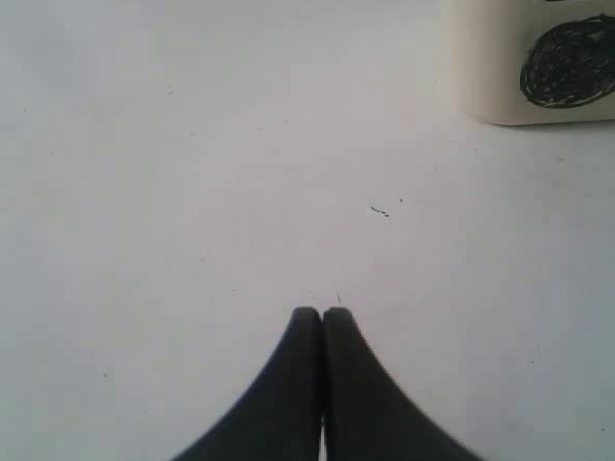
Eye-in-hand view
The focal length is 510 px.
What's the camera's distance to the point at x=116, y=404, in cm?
18.7 cm
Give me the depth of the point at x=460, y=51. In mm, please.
225 mm
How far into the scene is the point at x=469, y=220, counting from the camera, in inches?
8.3 in
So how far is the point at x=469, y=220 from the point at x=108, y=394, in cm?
15.2 cm
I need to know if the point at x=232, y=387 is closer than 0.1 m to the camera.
no
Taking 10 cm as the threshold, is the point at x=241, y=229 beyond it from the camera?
yes
